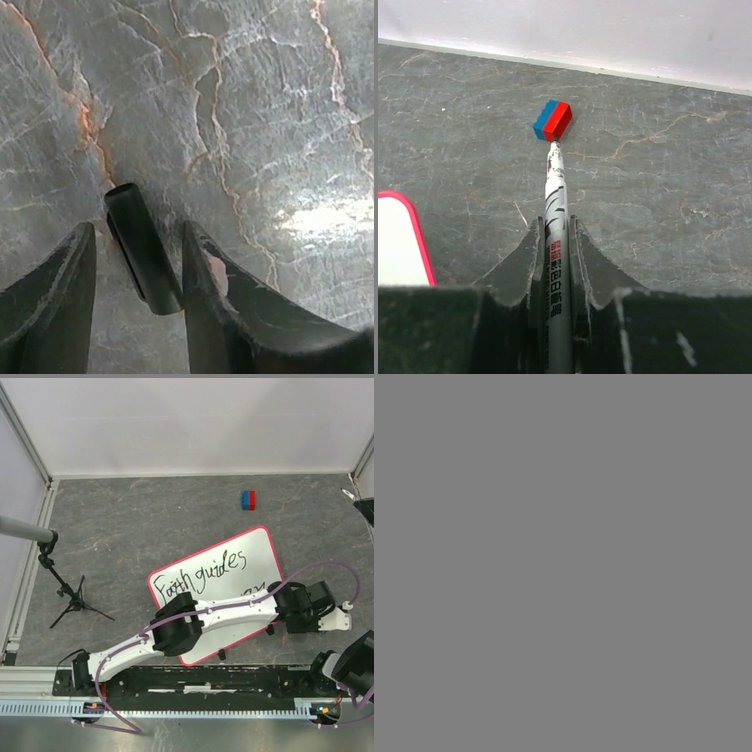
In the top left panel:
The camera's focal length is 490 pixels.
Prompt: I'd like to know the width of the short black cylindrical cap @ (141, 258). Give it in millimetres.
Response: 12 mm

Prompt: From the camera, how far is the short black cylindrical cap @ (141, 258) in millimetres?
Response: 148 mm

